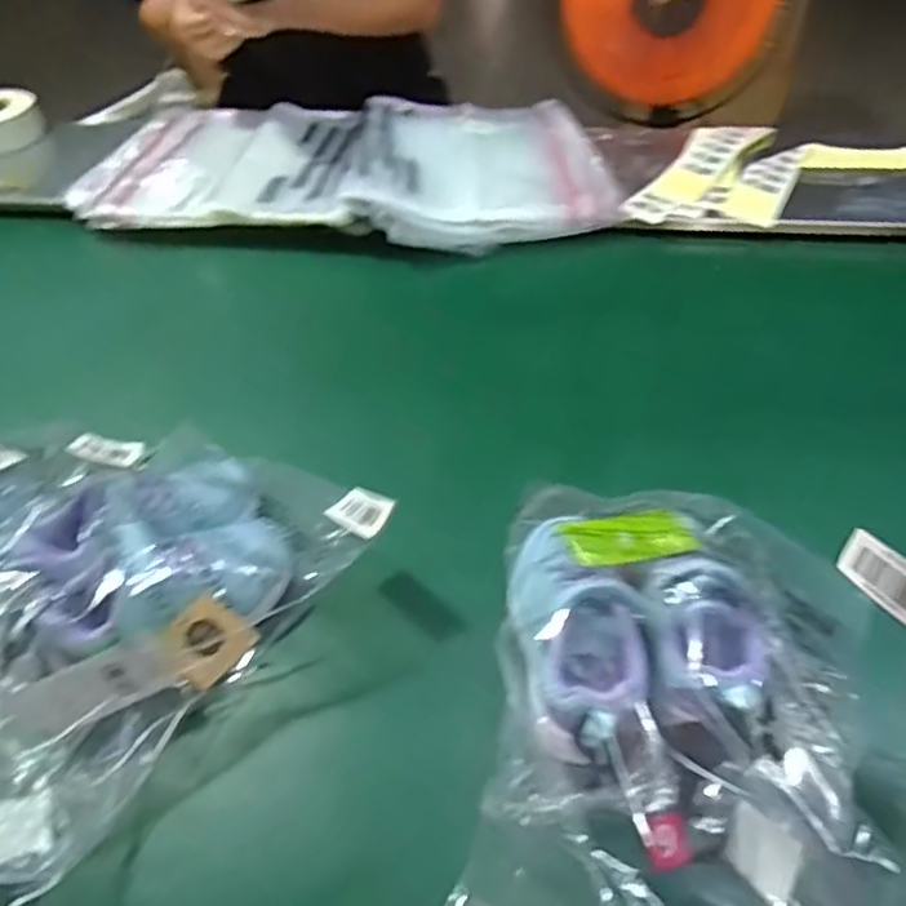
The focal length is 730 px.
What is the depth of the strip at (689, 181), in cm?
86.0
